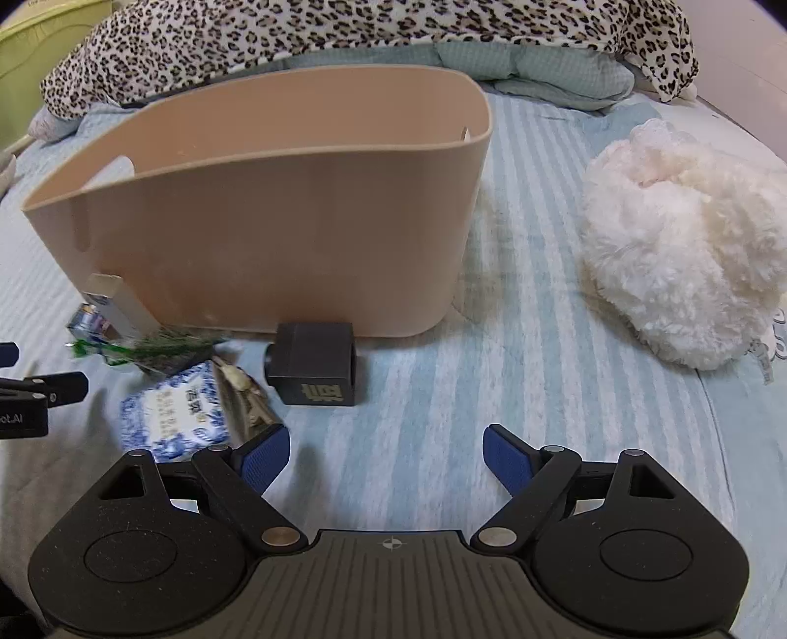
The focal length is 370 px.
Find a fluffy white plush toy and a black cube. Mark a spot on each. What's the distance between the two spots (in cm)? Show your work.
Fluffy white plush toy: at (684, 240), depth ≈ 15.9 cm
Black cube: at (310, 363), depth ≈ 16.9 cm
Offset in the image plane ≈ 22.1 cm
Depth offset = 16.9 − 15.9 = 1.0 cm
Total distance = √(offset in the image plane² + depth offset²) = √(22.1² + 1.0²) = 22.1 cm
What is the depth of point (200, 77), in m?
0.526
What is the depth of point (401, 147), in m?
0.108
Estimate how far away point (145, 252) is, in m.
0.149
